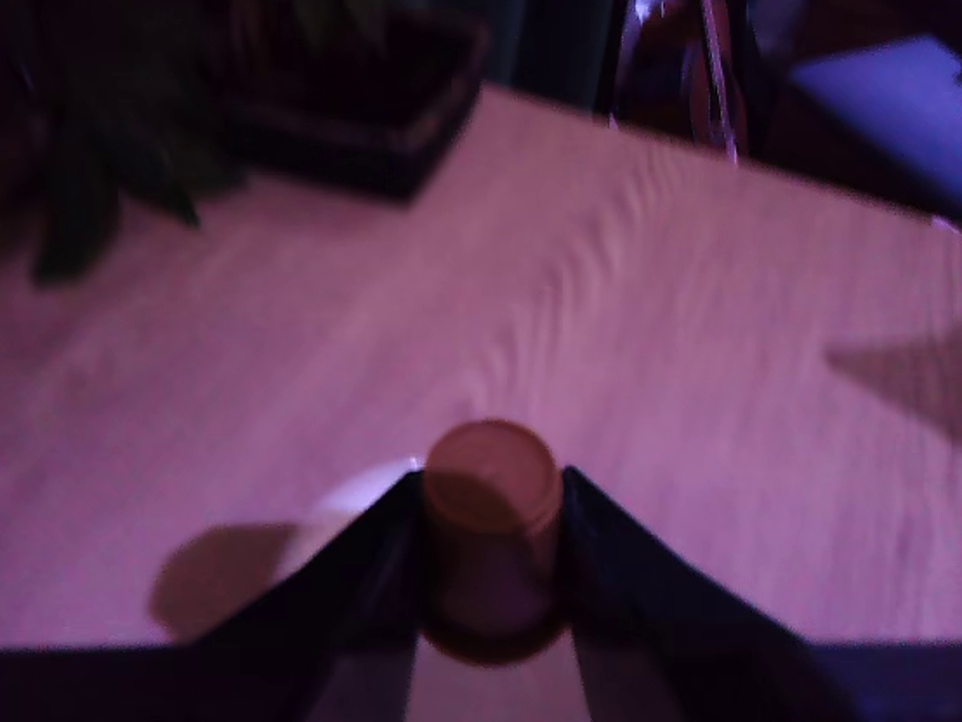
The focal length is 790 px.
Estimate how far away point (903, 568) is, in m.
0.279
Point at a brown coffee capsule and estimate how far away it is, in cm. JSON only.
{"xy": [492, 483], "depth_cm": 10.6}
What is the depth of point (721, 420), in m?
0.319
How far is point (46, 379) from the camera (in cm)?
32.3
